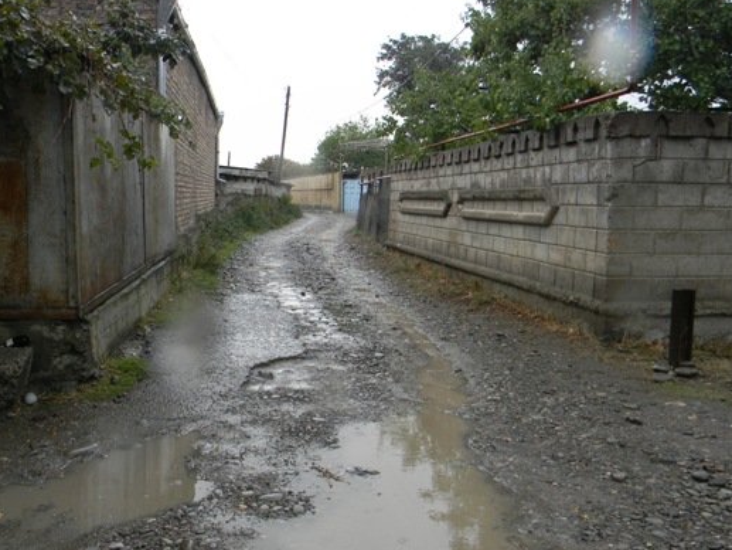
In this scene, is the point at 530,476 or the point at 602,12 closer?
the point at 530,476

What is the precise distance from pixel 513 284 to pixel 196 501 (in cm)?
600

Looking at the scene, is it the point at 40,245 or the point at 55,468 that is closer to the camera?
the point at 55,468

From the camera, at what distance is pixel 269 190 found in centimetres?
2988

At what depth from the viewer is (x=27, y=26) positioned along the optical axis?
383 centimetres

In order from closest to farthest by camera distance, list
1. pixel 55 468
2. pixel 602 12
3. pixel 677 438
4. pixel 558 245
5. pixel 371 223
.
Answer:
pixel 55 468
pixel 677 438
pixel 558 245
pixel 602 12
pixel 371 223

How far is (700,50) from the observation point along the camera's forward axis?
332 inches

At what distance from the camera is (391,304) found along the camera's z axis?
9.20 meters

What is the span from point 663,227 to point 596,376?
1.77 meters

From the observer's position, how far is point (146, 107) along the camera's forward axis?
4.62 m

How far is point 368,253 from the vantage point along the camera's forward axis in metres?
16.1

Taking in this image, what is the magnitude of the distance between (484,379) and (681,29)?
246 inches

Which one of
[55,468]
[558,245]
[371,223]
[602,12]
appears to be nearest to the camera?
[55,468]

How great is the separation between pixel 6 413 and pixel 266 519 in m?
2.09

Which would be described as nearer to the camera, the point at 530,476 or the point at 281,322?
the point at 530,476

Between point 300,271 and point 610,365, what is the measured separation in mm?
7390

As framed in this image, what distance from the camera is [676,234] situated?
6.25 m

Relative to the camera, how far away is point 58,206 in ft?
14.0

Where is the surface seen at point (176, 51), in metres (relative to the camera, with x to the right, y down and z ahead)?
(-1.71, -2.01, 5.73)

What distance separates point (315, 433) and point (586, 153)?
13.9ft

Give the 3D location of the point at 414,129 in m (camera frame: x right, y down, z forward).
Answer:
(0.96, -2.90, 12.94)

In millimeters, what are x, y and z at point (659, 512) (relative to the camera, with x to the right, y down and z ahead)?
(1407, 1141, 3152)

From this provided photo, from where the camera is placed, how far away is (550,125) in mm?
7423
